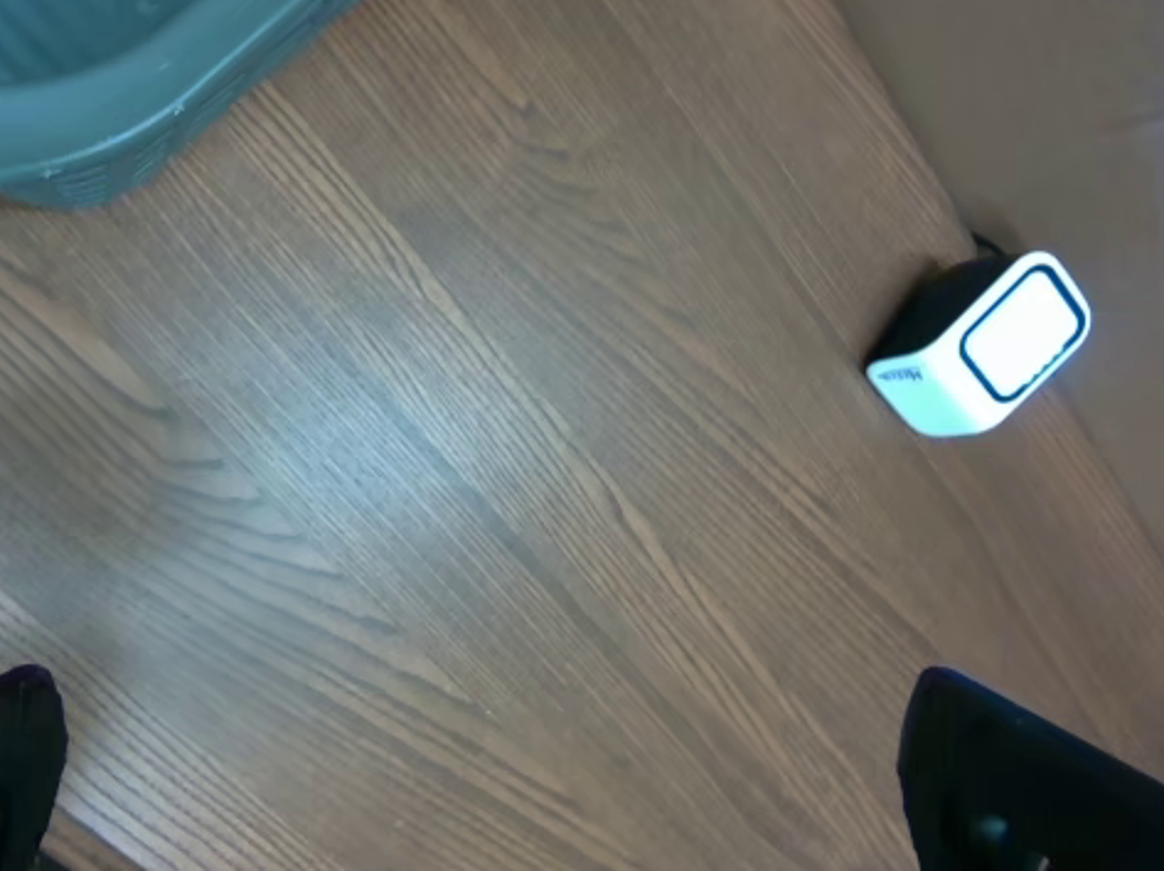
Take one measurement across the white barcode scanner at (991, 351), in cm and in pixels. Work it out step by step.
Real size ≈ 10.5 cm
Edges: (925, 285), (1031, 392)
Size in pixels = √((1031 − 925)² + (392 − 285)²) = 151 px
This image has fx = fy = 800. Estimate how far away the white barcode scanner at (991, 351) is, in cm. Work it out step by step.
Distance = focal length × real size ÷ size in pixels = 800 × 10.5 ÷ 151 = 55.6 cm
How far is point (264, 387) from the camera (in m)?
0.440
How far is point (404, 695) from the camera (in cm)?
47.6
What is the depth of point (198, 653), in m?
0.432
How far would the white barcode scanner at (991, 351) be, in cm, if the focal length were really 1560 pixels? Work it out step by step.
Distance = focal length × real size ÷ size in pixels = 1560 × 10.5 ÷ 151 = 108.5 cm
